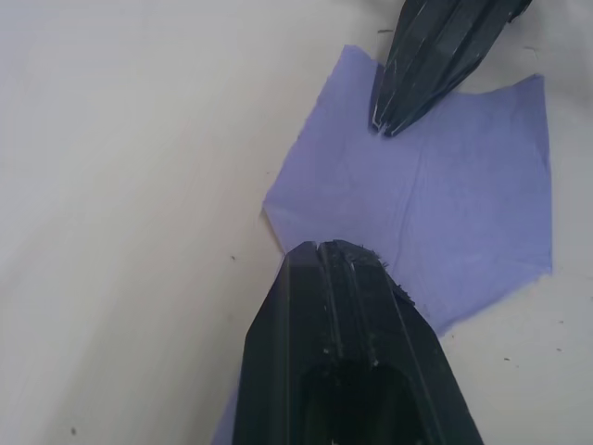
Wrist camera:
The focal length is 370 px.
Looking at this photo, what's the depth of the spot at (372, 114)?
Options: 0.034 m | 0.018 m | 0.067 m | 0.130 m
0.130 m

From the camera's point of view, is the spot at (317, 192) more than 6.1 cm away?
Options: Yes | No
Yes

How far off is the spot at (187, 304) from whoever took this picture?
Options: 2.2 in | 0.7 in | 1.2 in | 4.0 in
4.0 in

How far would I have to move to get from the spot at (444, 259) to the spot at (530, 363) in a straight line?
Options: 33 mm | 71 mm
33 mm

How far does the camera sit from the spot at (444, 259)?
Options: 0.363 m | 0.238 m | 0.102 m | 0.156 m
0.102 m

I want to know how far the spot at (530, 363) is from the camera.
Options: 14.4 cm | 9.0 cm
9.0 cm

